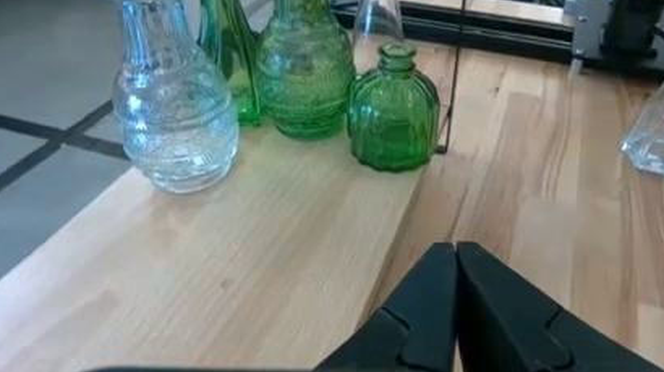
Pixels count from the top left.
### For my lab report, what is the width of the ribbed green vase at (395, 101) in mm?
Close to 63 mm.

